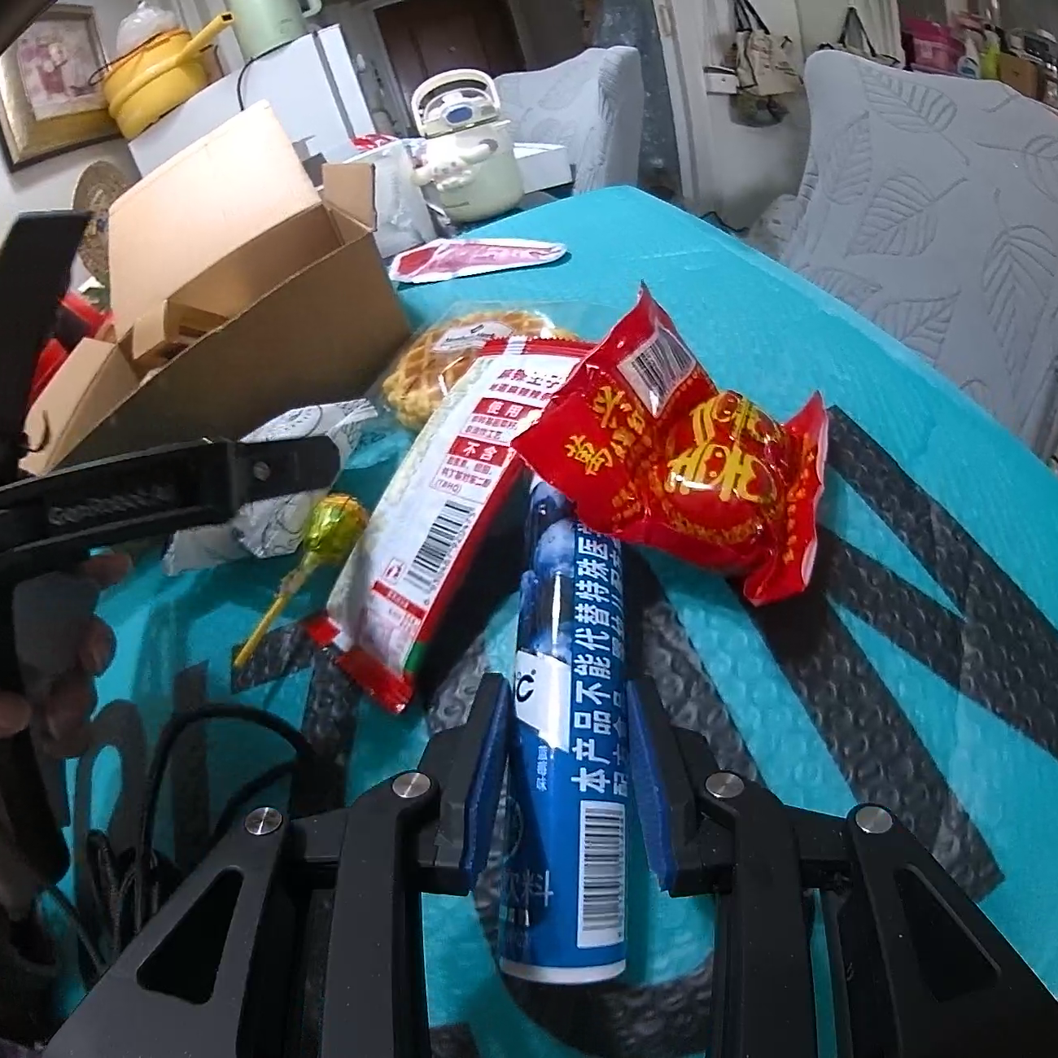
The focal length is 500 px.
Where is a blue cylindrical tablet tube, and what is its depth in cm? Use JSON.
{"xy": [571, 652], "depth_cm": 10.6}
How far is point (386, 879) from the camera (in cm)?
5.4
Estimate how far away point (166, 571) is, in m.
0.18
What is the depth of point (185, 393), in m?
0.18
